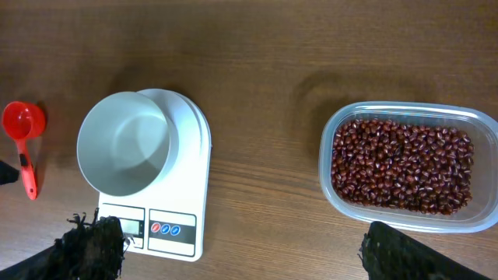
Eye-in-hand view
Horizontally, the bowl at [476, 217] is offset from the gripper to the right.
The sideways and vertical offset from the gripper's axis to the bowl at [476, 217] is 20.7 cm right and 8.7 cm down.
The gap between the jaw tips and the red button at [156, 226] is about 27.8 cm.
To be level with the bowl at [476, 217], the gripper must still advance 10.7 cm.
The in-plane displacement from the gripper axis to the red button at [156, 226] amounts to 12.0 cm left and 17.2 cm down.
